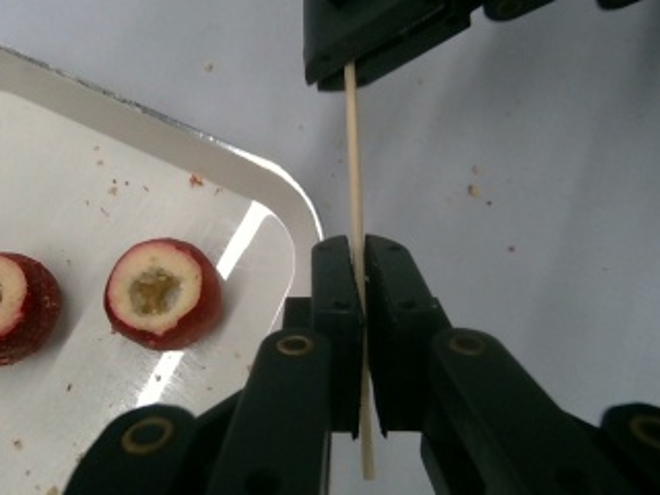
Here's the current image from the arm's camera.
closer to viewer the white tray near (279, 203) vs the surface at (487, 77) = white tray near (279, 203)
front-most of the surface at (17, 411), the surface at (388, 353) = surface at (388, 353)
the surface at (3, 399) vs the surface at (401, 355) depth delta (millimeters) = 55
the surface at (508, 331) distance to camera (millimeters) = 145
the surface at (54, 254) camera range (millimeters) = 134
